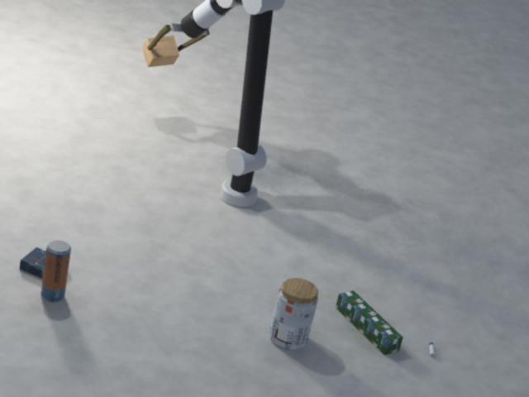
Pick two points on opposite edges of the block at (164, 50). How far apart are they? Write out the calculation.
Physical span ≈ 9.1 cm
Edges: (143, 53), (177, 49)
Apparent span = √((177 - 143)² + (53 - 49)²) = 34 px
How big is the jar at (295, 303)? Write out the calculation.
Physical span ≈ 15.9 cm
Edges: (285, 348), (302, 279)
Apparent span = √((302 - 285)² + (348 - 279)²) = 71 px
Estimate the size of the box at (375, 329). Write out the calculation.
Physical span ≈ 20.0 cm
Edges: (338, 294), (399, 351)
Apparent span = √((399 - 338)² + (351 - 294)²) = 83 px
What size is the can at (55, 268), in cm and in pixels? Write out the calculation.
Physical span ≈ 14.0 cm
Edges: (52, 301), (59, 241)
Apparent span = √((59 - 52)² + (301 - 241)²) = 60 px
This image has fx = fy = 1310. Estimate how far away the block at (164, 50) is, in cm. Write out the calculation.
Depth = focal length · physical span / apparent span = 1310 · 9.1 / 34 = 350.6 cm
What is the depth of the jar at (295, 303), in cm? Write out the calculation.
Depth = focal length · physical span / apparent span = 1310 · 15.9 / 71 = 293.4 cm
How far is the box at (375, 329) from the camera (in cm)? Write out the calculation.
Depth = focal length · physical span / apparent span = 1310 · 20.0 / 83 = 315.7 cm
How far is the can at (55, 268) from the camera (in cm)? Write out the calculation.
Depth = focal length · physical span / apparent span = 1310 · 14.0 / 60 = 305.7 cm
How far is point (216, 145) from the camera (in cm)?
368.3
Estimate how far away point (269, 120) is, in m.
3.881
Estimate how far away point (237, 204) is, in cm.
340.1
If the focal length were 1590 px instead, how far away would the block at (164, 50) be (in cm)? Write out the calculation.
Depth = focal length · physical span / apparent span = 1590 · 9.1 / 34 = 425.6 cm
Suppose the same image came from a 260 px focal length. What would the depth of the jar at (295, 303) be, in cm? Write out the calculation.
Depth = focal length · physical span / apparent span = 260 · 15.9 / 71 = 58.2 cm
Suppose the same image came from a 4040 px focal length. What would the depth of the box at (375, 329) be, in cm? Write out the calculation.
Depth = focal length · physical span / apparent span = 4040 · 20.0 / 83 = 973.5 cm
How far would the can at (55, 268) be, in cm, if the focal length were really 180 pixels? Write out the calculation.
Depth = focal length · physical span / apparent span = 180 · 14.0 / 60 = 42.0 cm
